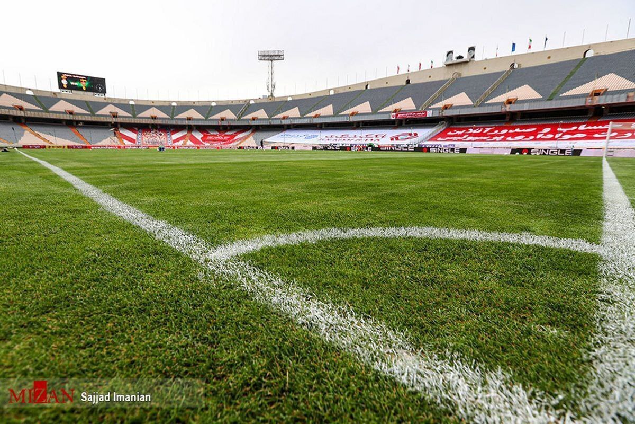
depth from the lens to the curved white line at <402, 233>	115 centimetres.
